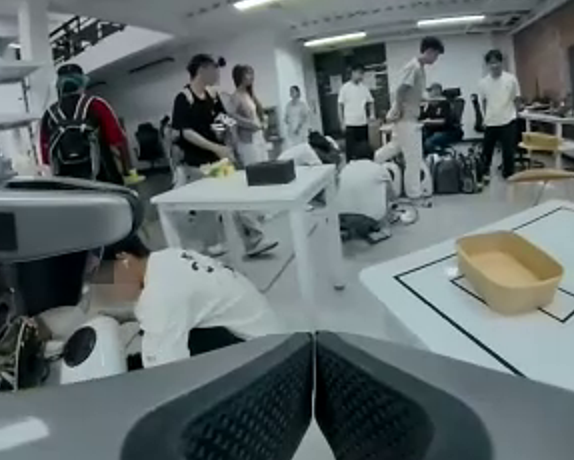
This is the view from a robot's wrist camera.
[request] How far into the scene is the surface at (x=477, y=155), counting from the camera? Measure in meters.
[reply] 3.31 m
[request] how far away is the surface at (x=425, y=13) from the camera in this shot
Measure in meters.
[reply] 4.39 m
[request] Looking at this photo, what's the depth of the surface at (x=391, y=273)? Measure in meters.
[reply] 0.50 m
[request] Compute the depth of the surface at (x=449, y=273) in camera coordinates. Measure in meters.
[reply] 0.47 m
